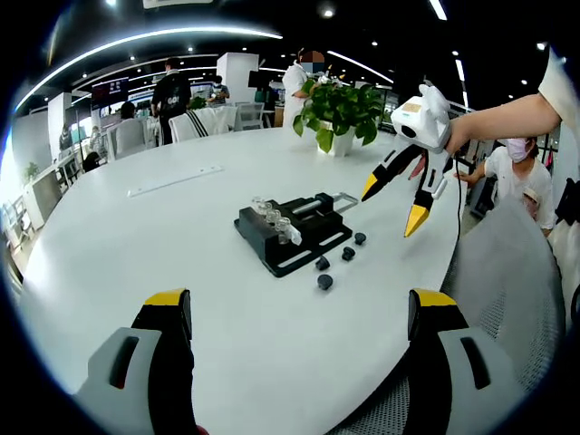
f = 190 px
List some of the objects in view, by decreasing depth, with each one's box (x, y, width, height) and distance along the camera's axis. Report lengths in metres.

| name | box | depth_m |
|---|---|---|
| white chair | [235, 103, 29, 27] | 2.660 |
| green potted plant | [188, 96, 19, 14] | 2.349 |
| green potted plant | [293, 80, 89, 77] | 0.604 |
| black rubber stopper | [342, 246, 13, 15] | 0.263 |
| black rubber stopper | [315, 256, 15, 15] | 0.244 |
| black rubber stopper | [317, 275, 17, 16] | 0.216 |

